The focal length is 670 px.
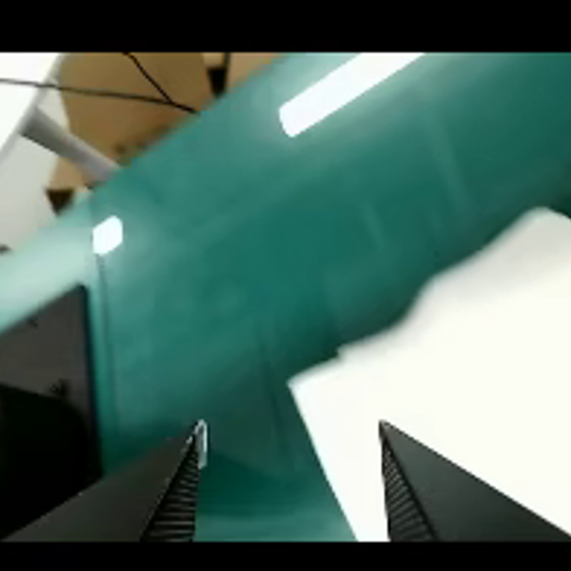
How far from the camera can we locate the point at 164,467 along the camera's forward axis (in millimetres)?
129

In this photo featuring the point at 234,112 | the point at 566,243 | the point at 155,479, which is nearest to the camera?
the point at 155,479

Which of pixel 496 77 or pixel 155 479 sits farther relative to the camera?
pixel 496 77

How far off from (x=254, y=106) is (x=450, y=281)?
223 millimetres

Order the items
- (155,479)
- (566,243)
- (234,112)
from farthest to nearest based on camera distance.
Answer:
(234,112) → (566,243) → (155,479)

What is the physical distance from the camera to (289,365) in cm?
41.3

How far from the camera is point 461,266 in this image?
0.38m

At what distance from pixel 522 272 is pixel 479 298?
0.99 inches

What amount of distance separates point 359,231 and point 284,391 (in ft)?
0.36

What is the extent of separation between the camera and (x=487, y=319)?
35.5 centimetres

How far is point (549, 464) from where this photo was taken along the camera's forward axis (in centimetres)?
31.3

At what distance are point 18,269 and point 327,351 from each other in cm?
35.6

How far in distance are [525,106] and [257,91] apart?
8.10 inches

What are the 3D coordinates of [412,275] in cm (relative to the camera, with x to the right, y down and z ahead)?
(7.3, -0.6, 38.9)

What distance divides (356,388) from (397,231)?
9.7 cm

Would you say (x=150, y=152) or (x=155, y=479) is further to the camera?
(x=150, y=152)

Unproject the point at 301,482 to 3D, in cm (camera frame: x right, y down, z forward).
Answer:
(0.9, 11.4, 38.0)

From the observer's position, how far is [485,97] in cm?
40.5

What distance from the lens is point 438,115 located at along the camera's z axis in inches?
16.46

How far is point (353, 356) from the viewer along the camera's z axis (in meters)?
0.39

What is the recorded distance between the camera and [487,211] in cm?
37.8

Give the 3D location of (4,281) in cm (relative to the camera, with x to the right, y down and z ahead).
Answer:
(-26.8, -0.4, 62.7)

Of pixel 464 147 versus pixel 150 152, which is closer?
pixel 464 147
